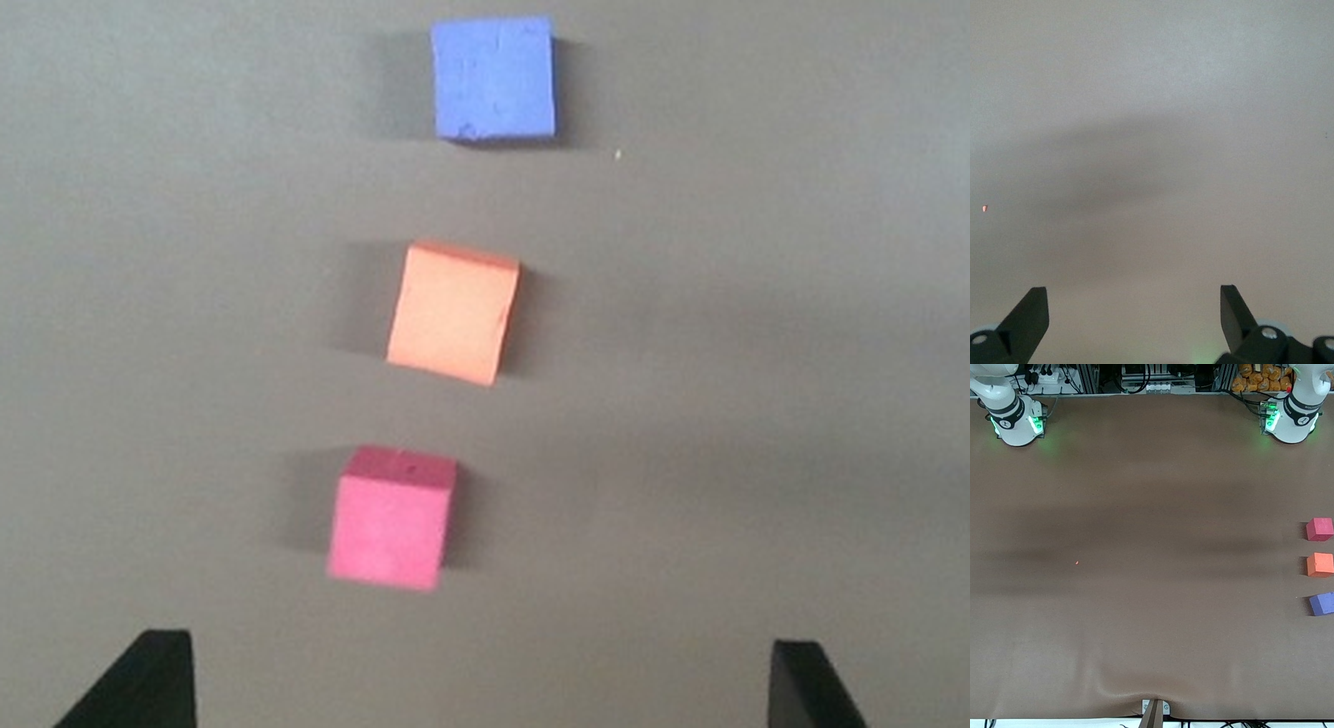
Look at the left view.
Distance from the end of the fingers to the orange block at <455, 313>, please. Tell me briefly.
Roughly 37.2 centimeters.

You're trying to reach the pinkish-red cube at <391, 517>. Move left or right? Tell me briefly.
Left!

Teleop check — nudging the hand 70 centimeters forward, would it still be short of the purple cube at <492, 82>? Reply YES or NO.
NO

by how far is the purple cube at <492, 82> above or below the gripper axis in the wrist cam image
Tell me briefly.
It's 15.8 centimeters up.

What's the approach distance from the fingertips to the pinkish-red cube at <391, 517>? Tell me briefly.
I'd say 37.0 centimeters.

